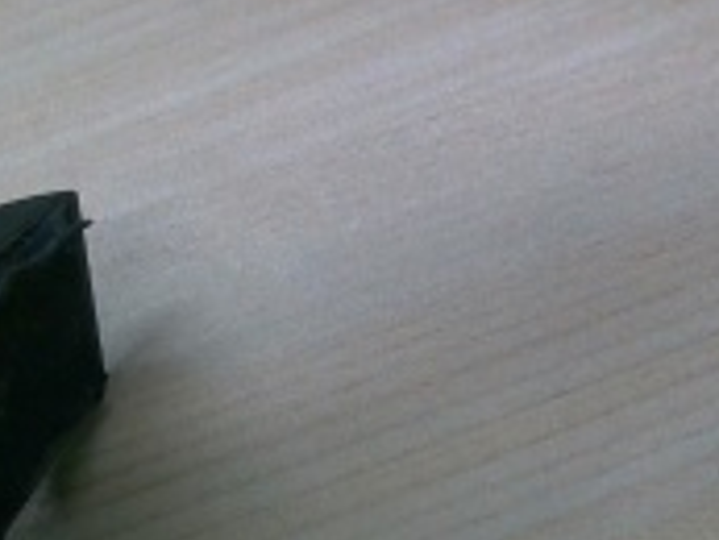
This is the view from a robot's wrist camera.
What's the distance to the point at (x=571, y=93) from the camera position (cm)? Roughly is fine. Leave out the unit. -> 11
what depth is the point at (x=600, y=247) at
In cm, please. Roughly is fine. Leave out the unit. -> 10
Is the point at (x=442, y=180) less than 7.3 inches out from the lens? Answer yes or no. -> yes
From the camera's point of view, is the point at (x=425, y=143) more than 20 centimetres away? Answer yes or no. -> no
